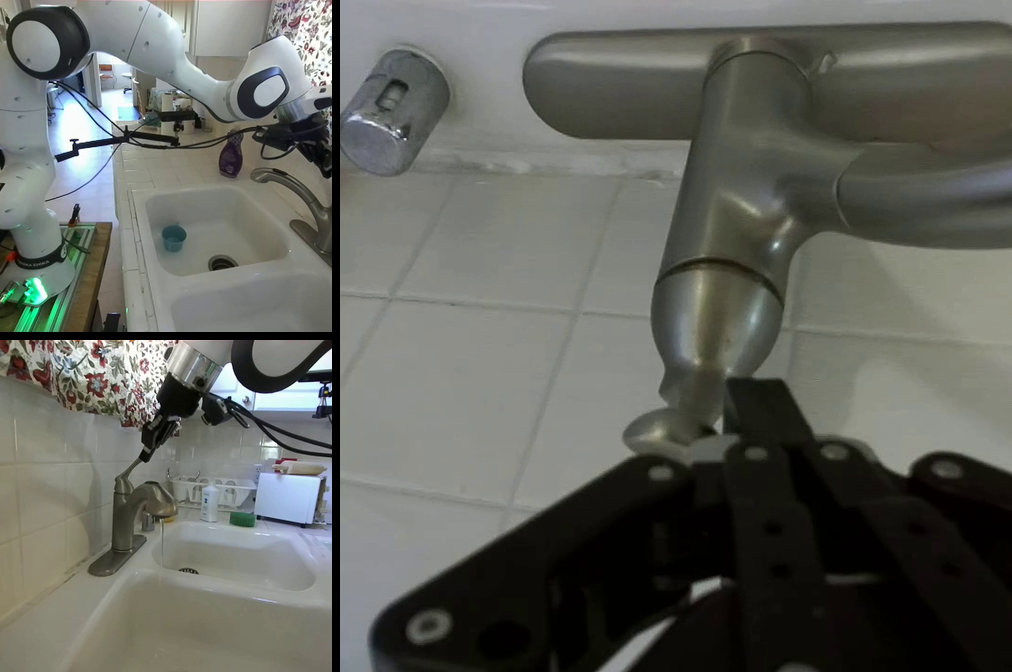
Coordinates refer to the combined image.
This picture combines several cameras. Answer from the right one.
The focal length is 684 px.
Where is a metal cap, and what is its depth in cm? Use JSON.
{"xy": [394, 112], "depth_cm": 36.1}
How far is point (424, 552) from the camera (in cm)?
28.6
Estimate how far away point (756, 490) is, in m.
0.114
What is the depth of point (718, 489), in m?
0.124
